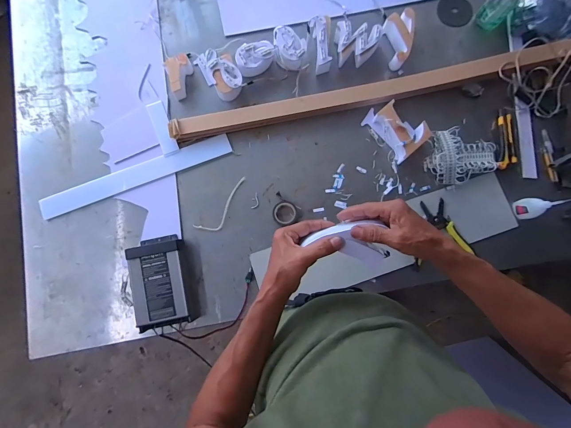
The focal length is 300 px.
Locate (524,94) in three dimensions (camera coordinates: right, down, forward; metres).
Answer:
(0.580, -0.291, 0.732)

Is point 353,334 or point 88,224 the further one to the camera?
point 88,224

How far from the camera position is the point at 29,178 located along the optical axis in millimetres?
705

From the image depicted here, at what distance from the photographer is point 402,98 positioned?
0.722 meters

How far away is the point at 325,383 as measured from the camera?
336 millimetres

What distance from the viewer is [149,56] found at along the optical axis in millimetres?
752

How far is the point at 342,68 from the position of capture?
75.9cm

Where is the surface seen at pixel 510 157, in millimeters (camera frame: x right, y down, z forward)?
(535, -135, 716)

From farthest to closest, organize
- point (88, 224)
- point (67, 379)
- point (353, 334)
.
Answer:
point (67, 379)
point (88, 224)
point (353, 334)

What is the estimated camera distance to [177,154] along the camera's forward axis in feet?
2.359

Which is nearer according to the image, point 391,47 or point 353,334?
point 353,334

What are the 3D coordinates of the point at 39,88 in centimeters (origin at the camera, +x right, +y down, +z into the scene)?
(-60.4, -30.9, 74.2)

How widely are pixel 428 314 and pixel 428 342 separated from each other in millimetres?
1154

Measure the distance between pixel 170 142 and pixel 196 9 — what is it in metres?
0.366

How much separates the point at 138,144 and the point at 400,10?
73.4 centimetres

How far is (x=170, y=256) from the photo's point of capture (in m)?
0.634

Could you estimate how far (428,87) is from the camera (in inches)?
28.46

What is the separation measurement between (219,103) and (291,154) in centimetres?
23.0

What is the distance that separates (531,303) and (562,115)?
0.599 m

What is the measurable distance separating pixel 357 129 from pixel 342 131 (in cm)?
3.9

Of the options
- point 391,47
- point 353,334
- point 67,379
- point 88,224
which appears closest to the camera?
point 353,334

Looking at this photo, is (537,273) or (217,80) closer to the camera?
(217,80)

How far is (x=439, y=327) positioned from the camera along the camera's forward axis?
140.5cm
